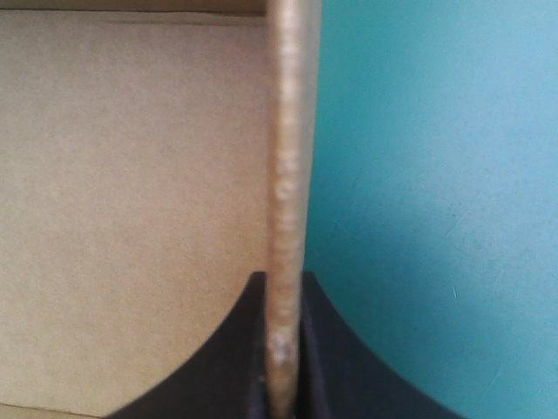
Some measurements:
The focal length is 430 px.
Q1. Which of these is closer to the viewer: the spot at [234, 377] or the spot at [357, 22]?
A1. the spot at [234, 377]

Q2. Checking: how far is the spot at [466, 103] from my camera right now?
A2. 0.331 m

Q3. Based on this photo, what's the distance between the spot at [425, 113] and the spot at [357, 22]?
A3. 0.106 m

Q4. From the camera, how far is the spot at [493, 191]?
A4. 0.312 m

Q5. For this image, determine the depth of the spot at [425, 113].
A5. 0.342 m

